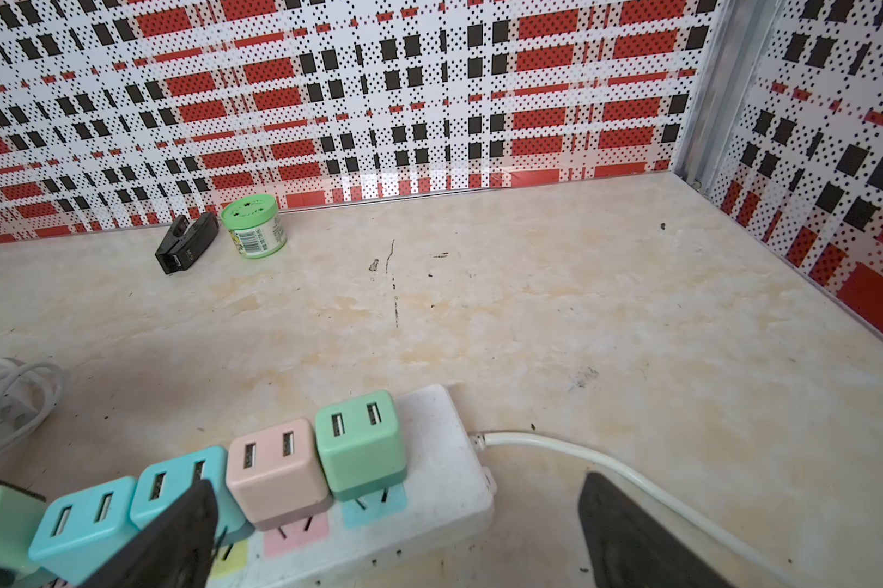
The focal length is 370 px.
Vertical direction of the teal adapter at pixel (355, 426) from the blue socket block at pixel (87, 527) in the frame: up
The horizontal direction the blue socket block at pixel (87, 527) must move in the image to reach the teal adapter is right.
